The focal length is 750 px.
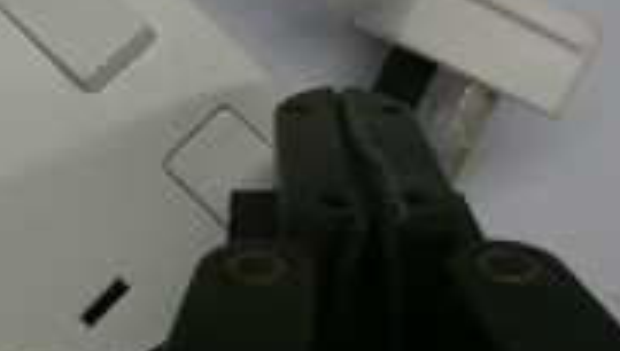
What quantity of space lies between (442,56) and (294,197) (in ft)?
0.161

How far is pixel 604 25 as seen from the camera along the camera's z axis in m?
0.164

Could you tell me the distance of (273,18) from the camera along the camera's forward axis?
14.7cm

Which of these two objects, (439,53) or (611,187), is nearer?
(439,53)

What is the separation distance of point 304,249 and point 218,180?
3.6cm

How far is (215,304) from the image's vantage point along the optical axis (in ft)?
0.224

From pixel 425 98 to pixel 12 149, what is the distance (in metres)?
0.070

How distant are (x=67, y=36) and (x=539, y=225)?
0.319 ft

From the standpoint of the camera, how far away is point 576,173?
15.6 cm

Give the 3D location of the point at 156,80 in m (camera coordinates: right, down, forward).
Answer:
(-0.024, -0.015, 0.113)

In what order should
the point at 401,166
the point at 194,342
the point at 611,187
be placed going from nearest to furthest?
the point at 194,342
the point at 401,166
the point at 611,187

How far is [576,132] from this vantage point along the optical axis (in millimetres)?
158

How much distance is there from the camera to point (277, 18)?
0.147m

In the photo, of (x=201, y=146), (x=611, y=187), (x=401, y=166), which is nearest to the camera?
(x=401, y=166)

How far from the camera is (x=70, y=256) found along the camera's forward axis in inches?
4.17

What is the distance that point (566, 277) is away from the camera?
0.074 m

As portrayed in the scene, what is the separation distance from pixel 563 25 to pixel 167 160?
66mm

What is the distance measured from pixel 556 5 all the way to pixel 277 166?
0.059 meters

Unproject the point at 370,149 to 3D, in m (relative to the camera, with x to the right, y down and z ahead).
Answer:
(0.007, -0.003, 0.091)

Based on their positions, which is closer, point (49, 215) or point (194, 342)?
point (194, 342)

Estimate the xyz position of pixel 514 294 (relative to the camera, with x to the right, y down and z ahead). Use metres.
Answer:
(0.019, 0.011, 0.071)

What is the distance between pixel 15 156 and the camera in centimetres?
10.6

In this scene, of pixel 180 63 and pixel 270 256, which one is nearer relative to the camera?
pixel 270 256
